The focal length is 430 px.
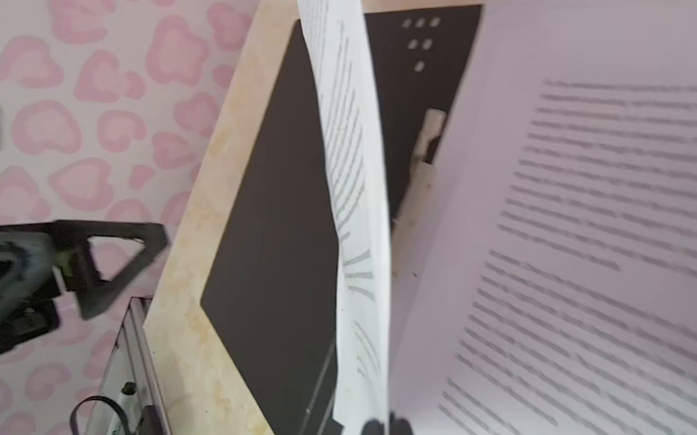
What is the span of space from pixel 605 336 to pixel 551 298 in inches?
1.00

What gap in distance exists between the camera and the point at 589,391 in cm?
16.0

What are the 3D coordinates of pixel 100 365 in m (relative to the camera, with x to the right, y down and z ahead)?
(-0.382, 0.214, 0.703)

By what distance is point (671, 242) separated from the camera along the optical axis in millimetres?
148

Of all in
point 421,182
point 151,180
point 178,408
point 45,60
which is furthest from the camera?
point 151,180

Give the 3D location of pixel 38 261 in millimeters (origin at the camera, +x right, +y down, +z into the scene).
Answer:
(-136, 18, 201)

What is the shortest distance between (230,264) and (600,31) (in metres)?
0.366

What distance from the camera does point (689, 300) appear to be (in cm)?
14.1

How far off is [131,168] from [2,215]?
0.154 meters

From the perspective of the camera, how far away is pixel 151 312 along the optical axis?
0.604m

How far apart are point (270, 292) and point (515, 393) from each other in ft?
0.754

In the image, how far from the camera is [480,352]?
0.201 meters

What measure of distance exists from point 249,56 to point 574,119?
441mm

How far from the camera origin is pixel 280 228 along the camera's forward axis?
37.7cm

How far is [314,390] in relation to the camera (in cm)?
29.4

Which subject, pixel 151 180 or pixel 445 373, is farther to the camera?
pixel 151 180

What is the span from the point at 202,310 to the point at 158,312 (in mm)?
141

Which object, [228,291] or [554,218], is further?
[228,291]

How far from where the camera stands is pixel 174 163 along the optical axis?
65.9cm

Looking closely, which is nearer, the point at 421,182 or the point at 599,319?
the point at 599,319

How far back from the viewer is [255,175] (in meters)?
0.441

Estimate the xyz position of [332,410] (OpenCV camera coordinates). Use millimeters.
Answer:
(-9, 115, 276)

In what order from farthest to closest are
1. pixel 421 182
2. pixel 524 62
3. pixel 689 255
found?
1. pixel 421 182
2. pixel 524 62
3. pixel 689 255
